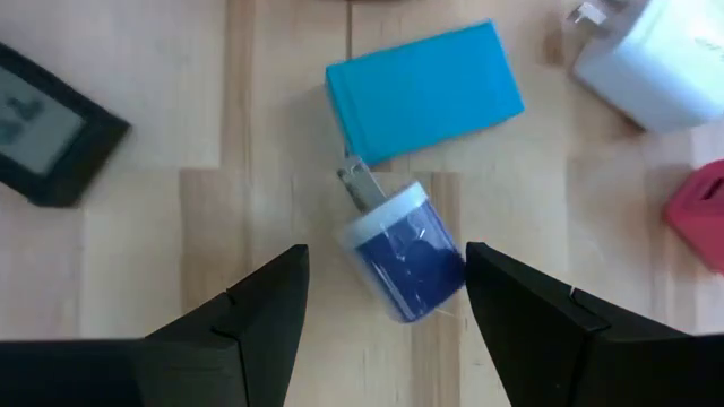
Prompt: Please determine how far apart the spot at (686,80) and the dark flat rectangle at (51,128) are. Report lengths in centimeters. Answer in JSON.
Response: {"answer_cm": 21.5}

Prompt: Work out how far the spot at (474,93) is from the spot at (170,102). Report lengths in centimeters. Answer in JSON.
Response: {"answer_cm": 11.0}

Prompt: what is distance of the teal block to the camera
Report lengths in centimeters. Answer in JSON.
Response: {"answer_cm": 13.1}

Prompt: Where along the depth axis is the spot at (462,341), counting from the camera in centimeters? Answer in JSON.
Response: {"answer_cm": 15.0}

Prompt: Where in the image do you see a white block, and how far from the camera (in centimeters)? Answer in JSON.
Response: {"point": [657, 62], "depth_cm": 13.0}

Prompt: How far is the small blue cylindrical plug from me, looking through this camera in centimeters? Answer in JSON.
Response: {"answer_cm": 11.5}

